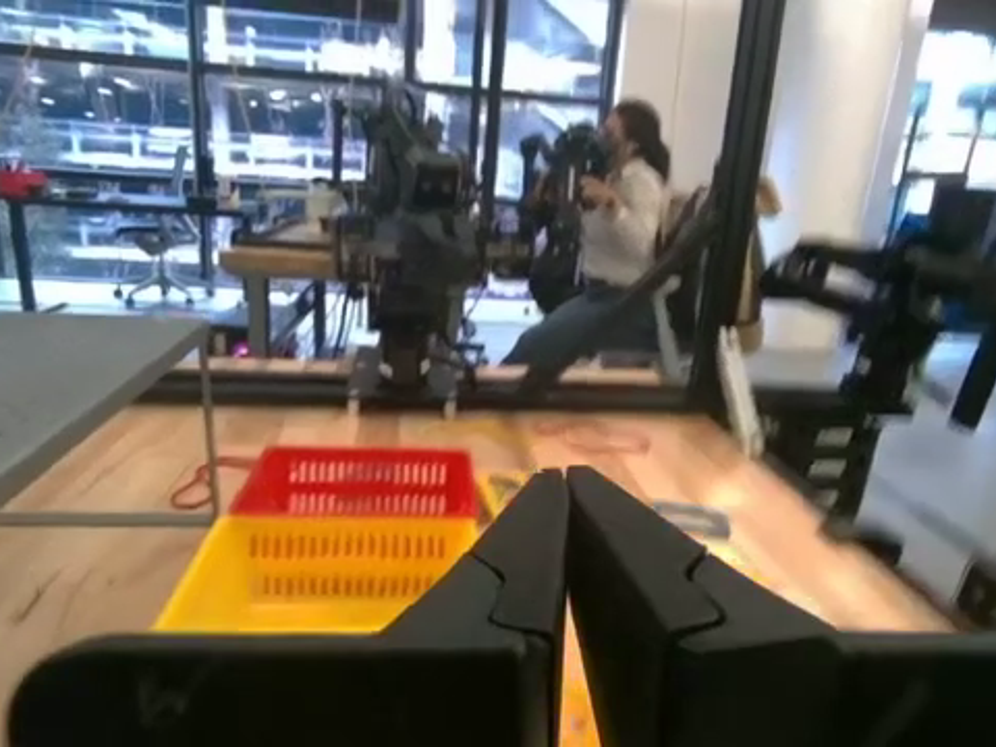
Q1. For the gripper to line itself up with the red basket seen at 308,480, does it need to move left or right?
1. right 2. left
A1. 2

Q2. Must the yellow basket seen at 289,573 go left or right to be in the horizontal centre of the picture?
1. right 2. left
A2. 1

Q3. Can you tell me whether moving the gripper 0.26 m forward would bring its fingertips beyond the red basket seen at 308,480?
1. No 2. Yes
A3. 1

